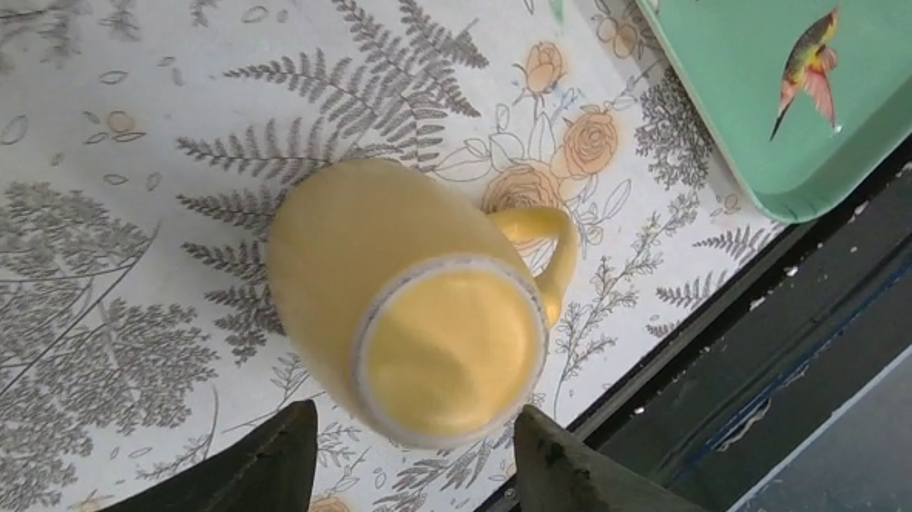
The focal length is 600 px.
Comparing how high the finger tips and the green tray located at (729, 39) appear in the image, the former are lower.
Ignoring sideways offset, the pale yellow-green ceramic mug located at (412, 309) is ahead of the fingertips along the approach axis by 2 centimetres.
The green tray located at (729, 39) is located 23 centimetres from the end effector's fingertips.
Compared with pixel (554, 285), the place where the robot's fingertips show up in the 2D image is lower.
